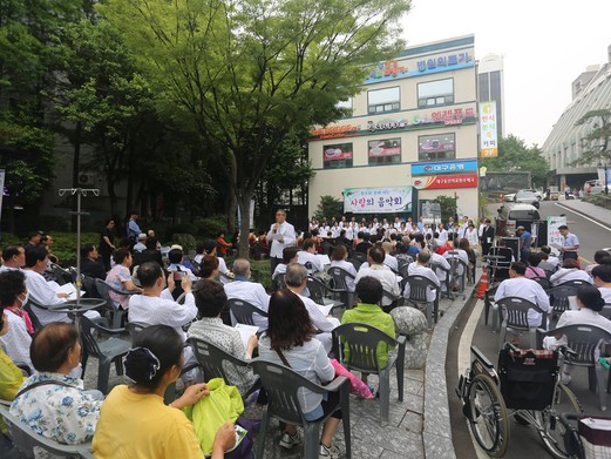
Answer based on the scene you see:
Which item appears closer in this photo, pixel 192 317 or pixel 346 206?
pixel 192 317

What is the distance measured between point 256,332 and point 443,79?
23639 millimetres

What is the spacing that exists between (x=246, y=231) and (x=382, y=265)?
5.53 m

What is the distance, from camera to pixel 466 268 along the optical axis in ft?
31.3

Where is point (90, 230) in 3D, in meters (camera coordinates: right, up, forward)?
(-9.63, -0.05, 16.67)

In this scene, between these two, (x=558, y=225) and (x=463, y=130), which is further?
(x=463, y=130)

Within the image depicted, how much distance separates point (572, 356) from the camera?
3874 mm

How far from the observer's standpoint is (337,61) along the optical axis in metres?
8.94

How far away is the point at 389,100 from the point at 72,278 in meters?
22.5

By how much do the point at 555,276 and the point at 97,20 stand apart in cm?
1764

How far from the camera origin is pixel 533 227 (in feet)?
45.4

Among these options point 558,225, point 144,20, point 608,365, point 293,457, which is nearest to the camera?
point 293,457

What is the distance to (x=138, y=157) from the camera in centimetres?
1652

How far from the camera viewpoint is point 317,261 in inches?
282

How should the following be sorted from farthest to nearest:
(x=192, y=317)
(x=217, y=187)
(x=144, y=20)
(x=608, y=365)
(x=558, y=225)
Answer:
(x=217, y=187), (x=558, y=225), (x=144, y=20), (x=608, y=365), (x=192, y=317)

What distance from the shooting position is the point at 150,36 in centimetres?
846

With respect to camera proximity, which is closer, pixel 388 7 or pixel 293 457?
pixel 293 457

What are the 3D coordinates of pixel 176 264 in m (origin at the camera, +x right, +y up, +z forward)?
(-1.94, -0.53, 5.62)

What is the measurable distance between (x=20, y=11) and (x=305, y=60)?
9870 mm

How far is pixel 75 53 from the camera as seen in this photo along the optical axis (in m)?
12.8

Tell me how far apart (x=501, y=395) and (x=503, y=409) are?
11cm

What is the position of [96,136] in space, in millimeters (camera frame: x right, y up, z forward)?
(-8302, 3683, 14781)

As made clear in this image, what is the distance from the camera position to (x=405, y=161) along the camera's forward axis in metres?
24.0
